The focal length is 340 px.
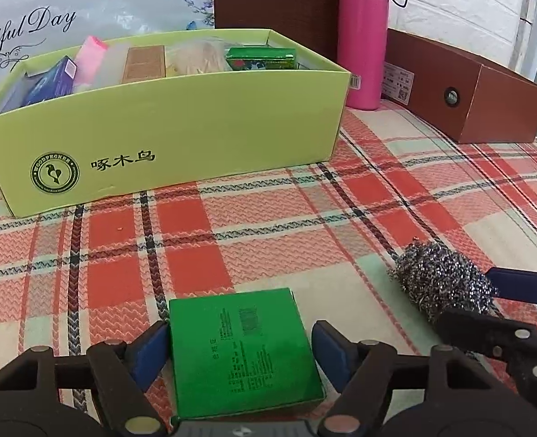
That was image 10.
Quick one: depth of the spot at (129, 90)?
7.3 inches.

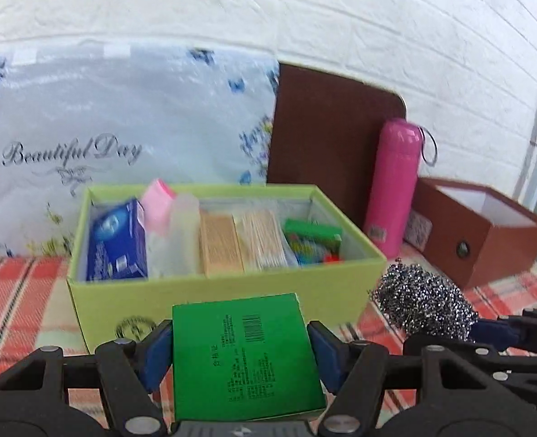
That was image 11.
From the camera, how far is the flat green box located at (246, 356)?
4.9 inches.

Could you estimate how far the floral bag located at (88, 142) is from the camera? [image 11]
13.0 inches.

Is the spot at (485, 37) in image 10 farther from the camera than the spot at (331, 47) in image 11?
Yes.

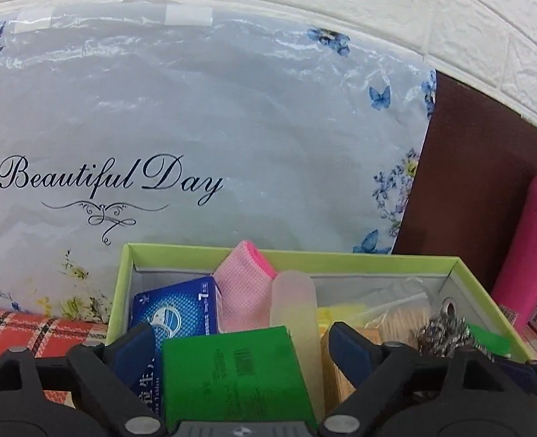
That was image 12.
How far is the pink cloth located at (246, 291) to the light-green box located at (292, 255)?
1.7 inches.

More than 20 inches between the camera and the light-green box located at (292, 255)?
No.

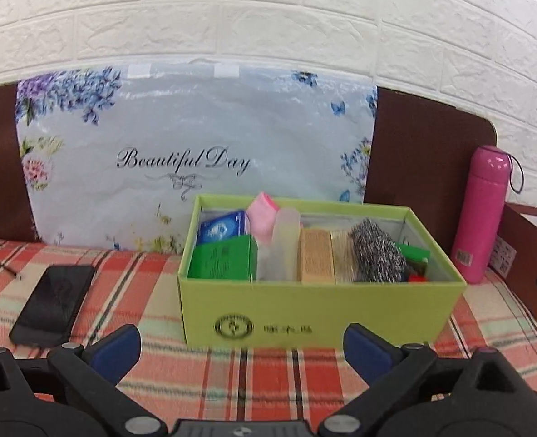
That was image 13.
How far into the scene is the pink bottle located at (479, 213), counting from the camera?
16.0 inches.

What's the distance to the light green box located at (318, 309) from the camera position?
11.3 inches.

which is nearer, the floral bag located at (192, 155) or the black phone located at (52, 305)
The black phone.

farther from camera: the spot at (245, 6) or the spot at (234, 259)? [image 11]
The spot at (245, 6).

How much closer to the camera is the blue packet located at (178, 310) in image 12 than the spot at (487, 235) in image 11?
8.0 inches.

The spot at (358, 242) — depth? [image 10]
9.0 inches.

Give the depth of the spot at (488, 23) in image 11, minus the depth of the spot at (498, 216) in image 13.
2.4 inches.

